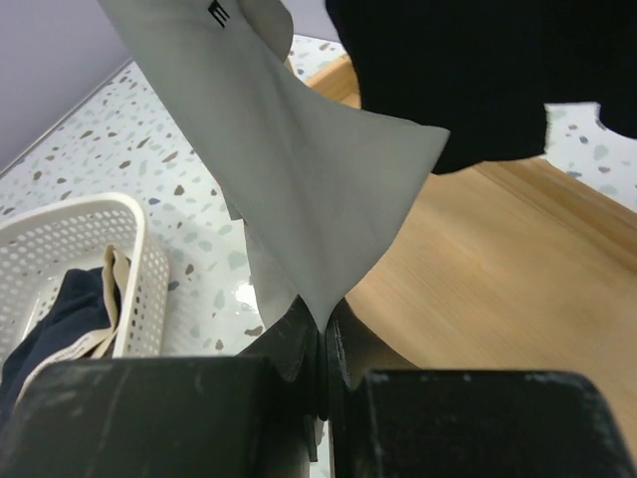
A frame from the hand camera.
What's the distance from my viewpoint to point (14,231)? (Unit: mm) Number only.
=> 447
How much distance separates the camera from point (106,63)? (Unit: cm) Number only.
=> 79.2
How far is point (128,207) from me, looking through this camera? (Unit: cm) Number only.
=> 40.8
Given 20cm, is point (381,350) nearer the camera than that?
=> yes
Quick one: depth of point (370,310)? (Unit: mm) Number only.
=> 369
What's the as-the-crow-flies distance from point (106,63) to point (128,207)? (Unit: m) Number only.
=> 0.562
